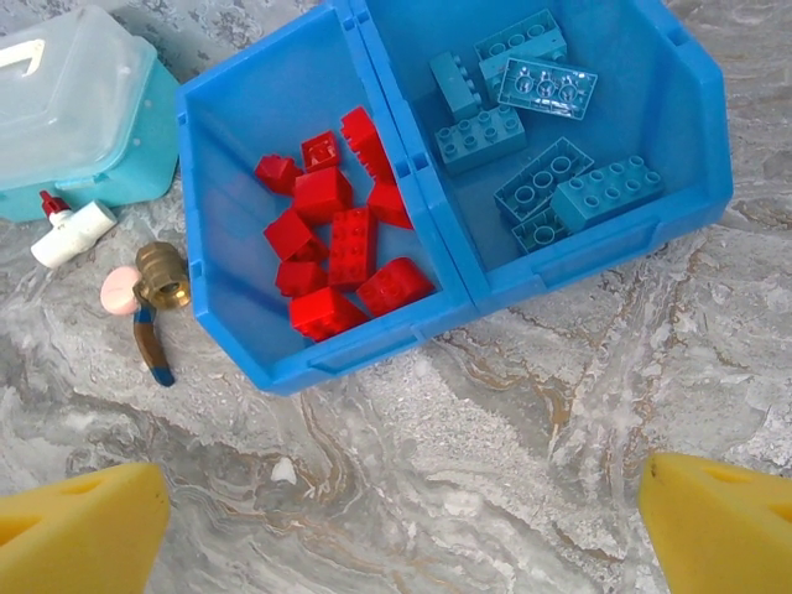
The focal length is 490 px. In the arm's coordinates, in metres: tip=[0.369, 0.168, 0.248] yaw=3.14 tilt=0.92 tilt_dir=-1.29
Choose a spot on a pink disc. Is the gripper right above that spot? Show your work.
Pink disc: at (119, 302)
Going straight down, the gripper lands at: (536, 504)
Error right in the picture ≈ -0.352 m
Error up in the picture ≈ 0.183 m
Picture right, in the arm's axes = (cos(yaw), sin(yaw)) = (cos(3.14), sin(3.14)) = (-1.000, 0.002)
Picture up, in the arm's axes = (-sin(yaw), cos(yaw)) = (-0.002, -1.000)
Move = error right × picture right + error up × picture up = -0.352 × (-1.000, 0.002) + 0.183 × (-0.002, -1.000) = (0.352, -0.184) m
Target = tip + move = (0.369, 0.168) + (0.352, -0.184) = (0.721, -0.016) m
Distance to move = √(0.352² + (-0.184)²) = 0.397 m
Lined up (within 0.02 m)? 0.397 ≥ 0.02, so no
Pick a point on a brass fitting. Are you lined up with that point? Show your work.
Brass fitting: at (163, 285)
Going straight down, the gripper lands at: (536, 504)
Error right in the picture ≈ -0.283 m
Error up in the picture ≈ 0.182 m
Picture right, in the arm's axes = (cos(yaw), sin(yaw)) = (cos(3.14), sin(3.14)) = (-1.000, 0.002)
Picture up, in the arm's axes = (-sin(yaw), cos(yaw)) = (-0.002, -1.000)
Move = error right × picture right + error up × picture up = -0.283 × (-1.000, 0.002) + 0.182 × (-0.002, -1.000) = (0.283, -0.183) m
Target = tip + move = (0.369, 0.168) + (0.283, -0.183) = (0.652, -0.015) m
Distance to move = √(0.283² + (-0.183)²) = 0.337 m
Lined up (within 0.02 m)? 0.337 ≥ 0.02, so no
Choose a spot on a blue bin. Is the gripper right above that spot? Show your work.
Blue bin: at (658, 104)
Going straight down, the gripper lands at: (536, 504)
Error right in the picture ≈ 0.106 m
Error up in the picture ≈ 0.205 m
Picture right, in the arm's axes = (cos(yaw), sin(yaw)) = (cos(3.14), sin(3.14)) = (-1.000, 0.002)
Picture up, in the arm's axes = (-sin(yaw), cos(yaw)) = (-0.002, -1.000)
Move = error right × picture right + error up × picture up = 0.106 × (-1.000, 0.002) + 0.205 × (-0.002, -1.000) = (-0.106, -0.205) m
Target = tip + move = (0.369, 0.168) + (-0.106, -0.205) = (0.263, -0.037) m
Distance to move = √((-0.106)² + (-0.205)²) = 0.231 m
Lined up (within 0.02 m)? 0.231 ≥ 0.02, so no
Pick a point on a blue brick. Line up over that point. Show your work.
Blue brick: at (623, 186)
Going straight down, the gripper lands at: (536, 504)
Error right in the picture ≈ 0.083 m
Error up in the picture ≈ 0.182 m
Picture right, in the arm's axes = (cos(yaw), sin(yaw)) = (cos(3.14), sin(3.14)) = (-1.000, 0.002)
Picture up, in the arm's axes = (-sin(yaw), cos(yaw)) = (-0.002, -1.000)
Move = error right × picture right + error up × picture up = 0.083 × (-1.000, 0.002) + 0.182 × (-0.002, -1.000) = (-0.083, -0.182) m
Target = tip + move = (0.369, 0.168) + (-0.083, -0.182) = (0.286, -0.014) m
Distance to move = √((-0.083)² + (-0.182)²) = 0.200 m
Lined up already (within 0.02 m)? 0.200 ≥ 0.02, so no
